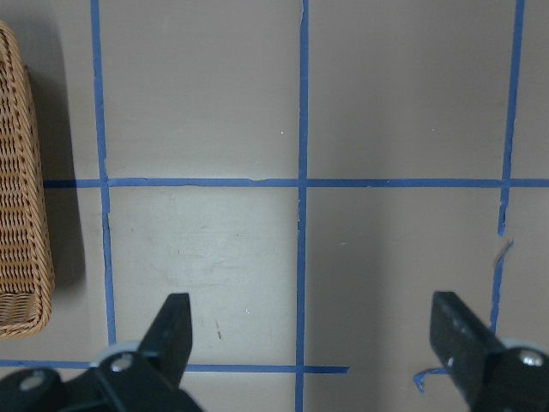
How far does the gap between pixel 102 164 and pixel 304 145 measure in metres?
0.24

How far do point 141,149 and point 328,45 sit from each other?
0.810ft

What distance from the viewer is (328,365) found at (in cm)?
50.5

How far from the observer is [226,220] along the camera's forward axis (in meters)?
0.48

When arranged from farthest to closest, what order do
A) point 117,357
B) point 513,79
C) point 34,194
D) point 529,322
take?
point 529,322 → point 513,79 → point 34,194 → point 117,357

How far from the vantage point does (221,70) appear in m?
0.46

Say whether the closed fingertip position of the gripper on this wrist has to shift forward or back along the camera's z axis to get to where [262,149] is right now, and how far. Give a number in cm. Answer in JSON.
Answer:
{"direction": "forward", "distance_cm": 31.0}

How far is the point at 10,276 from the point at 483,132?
1.895 feet

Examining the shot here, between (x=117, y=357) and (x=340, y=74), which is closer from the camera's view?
(x=117, y=357)

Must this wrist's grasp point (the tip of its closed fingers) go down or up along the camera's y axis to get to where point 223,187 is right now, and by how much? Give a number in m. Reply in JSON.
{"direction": "up", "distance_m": 0.059}

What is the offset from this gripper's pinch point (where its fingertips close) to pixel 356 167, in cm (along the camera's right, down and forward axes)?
(7.6, -8.2, 31.1)

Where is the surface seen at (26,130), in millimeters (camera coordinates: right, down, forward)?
(-260, -76, 408)

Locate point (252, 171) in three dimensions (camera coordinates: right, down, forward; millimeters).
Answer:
(-34, -39, 473)

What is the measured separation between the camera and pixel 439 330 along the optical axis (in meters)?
0.14

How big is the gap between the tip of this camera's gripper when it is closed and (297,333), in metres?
0.36

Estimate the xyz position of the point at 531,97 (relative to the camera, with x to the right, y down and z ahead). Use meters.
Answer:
(0.284, -0.122, 0.454)

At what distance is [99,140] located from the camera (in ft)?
1.55

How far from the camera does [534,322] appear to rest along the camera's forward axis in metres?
0.49

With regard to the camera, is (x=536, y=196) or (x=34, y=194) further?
(x=536, y=196)

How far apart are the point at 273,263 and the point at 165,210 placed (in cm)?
14.4

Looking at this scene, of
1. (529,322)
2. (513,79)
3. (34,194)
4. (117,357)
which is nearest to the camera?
(117,357)

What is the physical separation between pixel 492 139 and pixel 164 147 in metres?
0.38

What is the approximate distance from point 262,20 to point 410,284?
354mm

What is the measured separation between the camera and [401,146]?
465 millimetres

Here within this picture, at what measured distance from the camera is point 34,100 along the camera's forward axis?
46.7 centimetres

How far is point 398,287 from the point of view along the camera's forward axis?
1.603 feet
